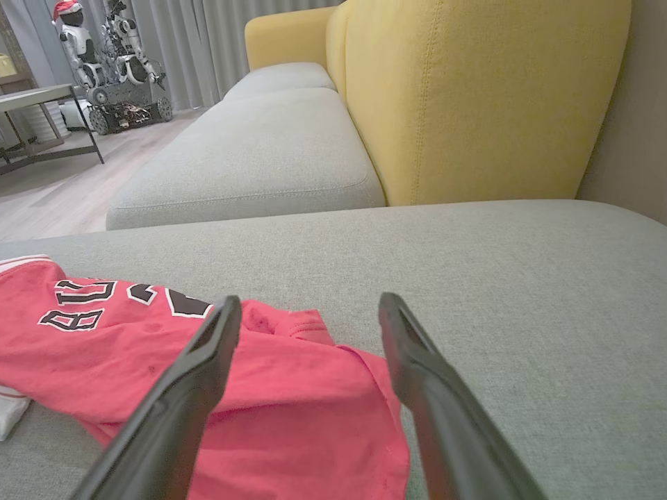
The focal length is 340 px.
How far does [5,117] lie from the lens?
7.383 ft

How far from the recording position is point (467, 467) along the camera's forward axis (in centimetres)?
6.1

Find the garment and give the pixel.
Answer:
[138,346]

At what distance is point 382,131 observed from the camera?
0.72m

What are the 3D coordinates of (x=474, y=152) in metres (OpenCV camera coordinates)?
(0.218, -0.150, 0.561)

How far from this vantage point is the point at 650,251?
1.171ft

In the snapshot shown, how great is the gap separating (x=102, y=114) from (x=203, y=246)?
3.21m

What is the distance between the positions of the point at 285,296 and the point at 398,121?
1.406 ft

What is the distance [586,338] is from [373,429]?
0.18 m

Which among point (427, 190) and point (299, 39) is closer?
point (427, 190)

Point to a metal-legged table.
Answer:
[5, 110]

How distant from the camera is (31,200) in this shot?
1.65 meters

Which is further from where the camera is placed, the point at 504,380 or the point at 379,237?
the point at 379,237

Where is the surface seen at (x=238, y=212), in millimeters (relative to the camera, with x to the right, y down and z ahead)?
(-177, -71, 637)

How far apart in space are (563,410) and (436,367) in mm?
187

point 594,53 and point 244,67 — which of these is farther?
point 244,67

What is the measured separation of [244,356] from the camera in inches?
7.73

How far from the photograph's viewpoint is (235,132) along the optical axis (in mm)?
902

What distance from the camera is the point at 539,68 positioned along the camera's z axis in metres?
0.50
